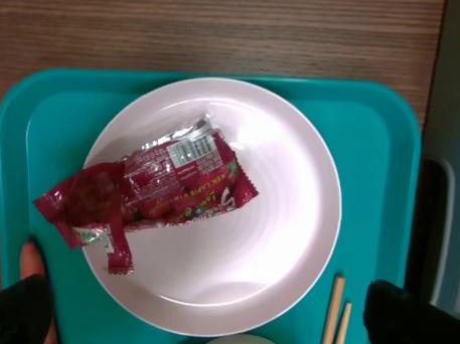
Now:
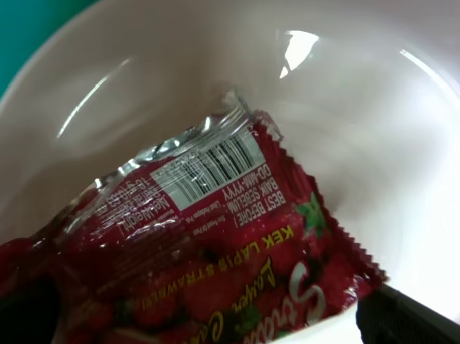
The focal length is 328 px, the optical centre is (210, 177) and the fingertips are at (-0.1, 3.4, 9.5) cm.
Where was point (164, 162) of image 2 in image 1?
[173, 142]
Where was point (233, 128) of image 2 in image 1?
[204, 133]
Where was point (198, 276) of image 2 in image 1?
[179, 197]
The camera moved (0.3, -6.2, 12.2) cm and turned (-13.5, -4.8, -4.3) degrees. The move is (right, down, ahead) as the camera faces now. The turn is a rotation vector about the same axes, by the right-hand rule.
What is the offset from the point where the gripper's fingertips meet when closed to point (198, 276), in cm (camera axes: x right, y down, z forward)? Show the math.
Match in image 1: (179, 197)
Lens distortion: small
Corrected for the turn = (179, 197) rotated by (13.5, 4.8, 4.3) degrees = (208, 118)
Parallax in y = 118 - 276 = -158 px
Pixels from centre = 118 - 177 = -59 px
Depth = (focal length · move down - pixels from centre · move ahead) / parallax = (328 · (-6.2) - (-59) · 12.2) / (-158) = (-2033.6 - (-719.8)) / (-158) = -1313.8 / (-158) = 8.3 cm
Right of the camera = (x - centre x) · depth / focal length = (198 - 210) · 8.3 / 328 = -0.3 cm
Down from the camera = (y - centre y) · depth / focal length = (276 - 177) · 8.3 / 328 = 2.5 cm
Offset = (right, down, depth) - fingertips = (-0.3, 2.5, 8.3) - (-0.1, 3.4, 9.5) = (-0.2, -0.9, -1.2) cm
Between the fingers? maybe
